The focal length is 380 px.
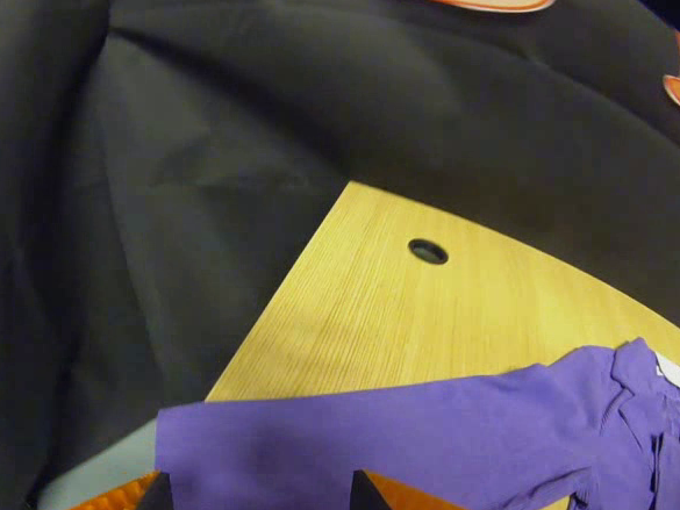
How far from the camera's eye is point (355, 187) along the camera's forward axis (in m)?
0.62

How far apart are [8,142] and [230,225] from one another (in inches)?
15.90

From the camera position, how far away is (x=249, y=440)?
21.3 cm

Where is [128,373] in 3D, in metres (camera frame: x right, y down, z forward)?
(-0.437, 0.272, 0.645)

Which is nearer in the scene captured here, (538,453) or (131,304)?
(538,453)

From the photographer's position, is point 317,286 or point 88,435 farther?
point 88,435

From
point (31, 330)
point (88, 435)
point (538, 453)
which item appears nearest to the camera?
point (538, 453)

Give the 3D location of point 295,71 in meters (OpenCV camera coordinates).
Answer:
(-0.048, -0.326, 0.513)

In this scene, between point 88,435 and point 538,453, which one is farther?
point 88,435

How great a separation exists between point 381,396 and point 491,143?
0.45 metres

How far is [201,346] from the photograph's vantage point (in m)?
0.70

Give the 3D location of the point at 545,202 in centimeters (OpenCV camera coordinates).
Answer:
(33.9, -11.2, 54.1)

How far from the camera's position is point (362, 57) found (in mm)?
477

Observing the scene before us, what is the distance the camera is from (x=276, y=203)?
668 mm

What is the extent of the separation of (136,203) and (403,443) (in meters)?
0.60

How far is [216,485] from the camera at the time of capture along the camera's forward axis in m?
0.18

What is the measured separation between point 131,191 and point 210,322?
327mm

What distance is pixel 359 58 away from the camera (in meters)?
0.48

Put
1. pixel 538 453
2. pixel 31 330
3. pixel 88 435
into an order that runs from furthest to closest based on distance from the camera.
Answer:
pixel 88 435, pixel 31 330, pixel 538 453

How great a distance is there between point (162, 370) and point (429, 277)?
2.086ft

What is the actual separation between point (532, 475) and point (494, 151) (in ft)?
1.57

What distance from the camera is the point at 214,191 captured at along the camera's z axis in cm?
63.9

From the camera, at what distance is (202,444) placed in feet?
0.66
